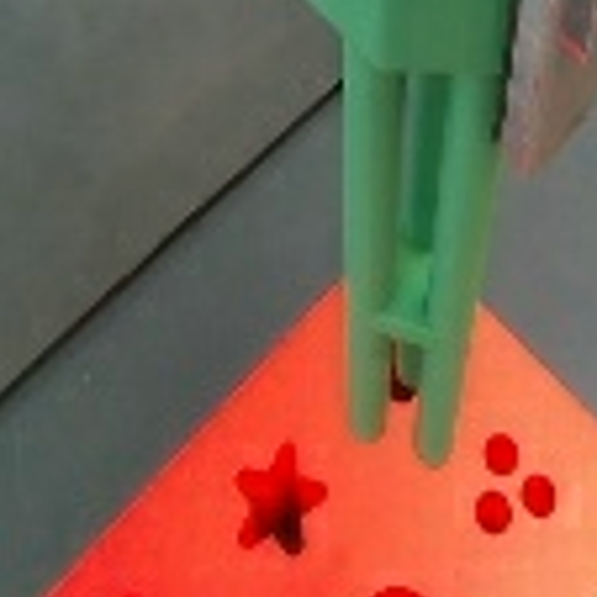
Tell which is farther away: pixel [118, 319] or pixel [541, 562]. pixel [118, 319]
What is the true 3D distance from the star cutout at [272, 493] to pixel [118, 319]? approximately 12.8 centimeters
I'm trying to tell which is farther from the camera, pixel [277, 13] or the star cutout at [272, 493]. pixel [277, 13]
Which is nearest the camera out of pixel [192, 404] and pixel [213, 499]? pixel [213, 499]
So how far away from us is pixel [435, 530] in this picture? approximately 33.4 centimeters
